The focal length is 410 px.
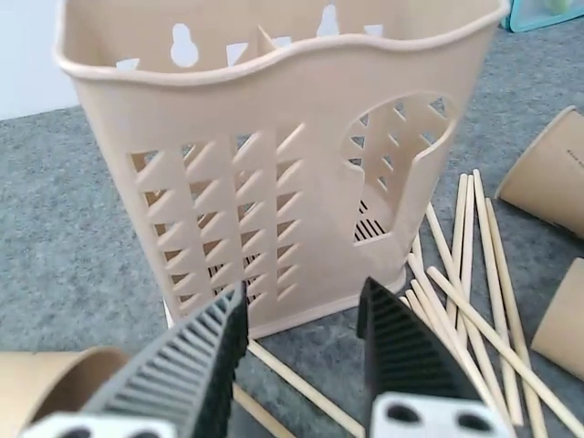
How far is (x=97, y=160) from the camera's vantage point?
343mm

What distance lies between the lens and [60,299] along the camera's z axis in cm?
24.7

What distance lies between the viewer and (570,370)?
0.200 m

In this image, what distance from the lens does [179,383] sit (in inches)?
3.27

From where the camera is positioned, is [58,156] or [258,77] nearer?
[258,77]

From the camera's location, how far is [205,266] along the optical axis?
0.572 feet

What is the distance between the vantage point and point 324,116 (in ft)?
0.461

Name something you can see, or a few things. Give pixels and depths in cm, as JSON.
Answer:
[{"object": "basket", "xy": [274, 164], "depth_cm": 14.9}]

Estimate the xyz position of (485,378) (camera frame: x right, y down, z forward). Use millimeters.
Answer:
(99, 80, 209)

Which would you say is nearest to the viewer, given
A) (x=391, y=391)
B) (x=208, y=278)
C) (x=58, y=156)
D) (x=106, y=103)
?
(x=391, y=391)

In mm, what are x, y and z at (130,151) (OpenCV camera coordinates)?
(-50, -21, 127)

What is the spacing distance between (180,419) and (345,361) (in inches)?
6.17

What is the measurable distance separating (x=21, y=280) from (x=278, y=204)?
0.193 meters

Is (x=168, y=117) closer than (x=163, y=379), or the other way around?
(x=163, y=379)

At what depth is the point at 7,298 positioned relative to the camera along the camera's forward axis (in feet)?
0.813

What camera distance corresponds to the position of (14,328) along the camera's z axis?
23.4 cm

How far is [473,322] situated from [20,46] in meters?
0.415

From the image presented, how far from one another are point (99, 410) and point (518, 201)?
28.4 centimetres
